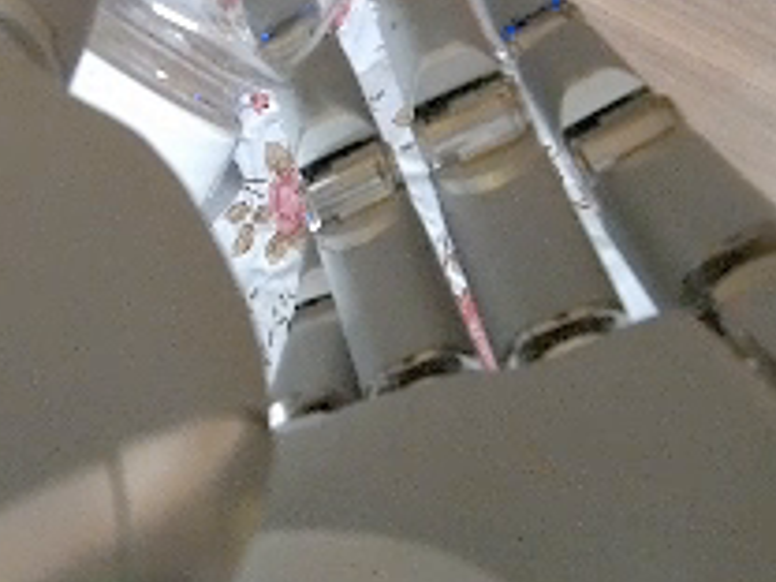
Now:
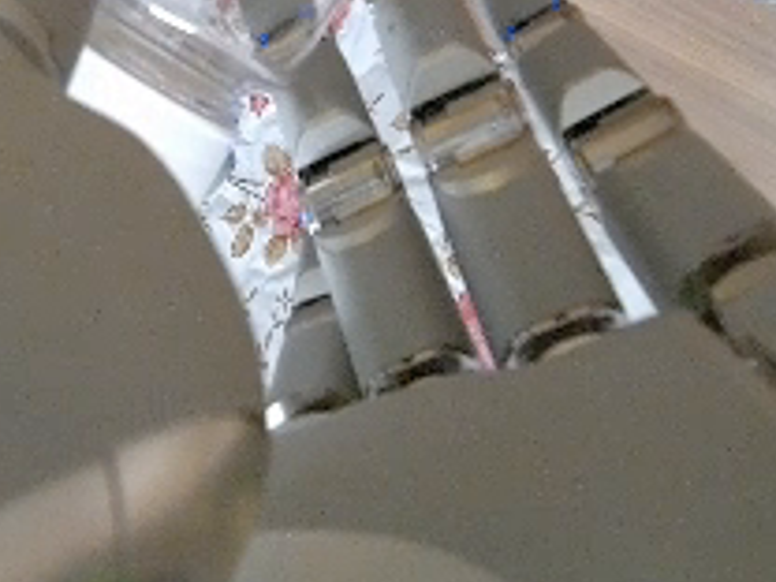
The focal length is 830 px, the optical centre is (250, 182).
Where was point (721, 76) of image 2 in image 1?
[722, 66]
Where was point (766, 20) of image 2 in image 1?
[766, 6]
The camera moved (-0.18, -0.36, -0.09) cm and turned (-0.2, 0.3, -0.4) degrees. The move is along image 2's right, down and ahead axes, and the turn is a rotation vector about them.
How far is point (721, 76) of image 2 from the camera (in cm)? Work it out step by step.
Same point in image 1: (722, 66)
Lens distortion: small, but non-square pixels can throw off triangulation
Depth by eye ≈ 32.6 cm
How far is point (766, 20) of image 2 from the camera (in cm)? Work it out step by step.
Same point in image 1: (766, 6)
Lens distortion: small, but non-square pixels can throw off triangulation
Depth by eye ≈ 25.7 cm
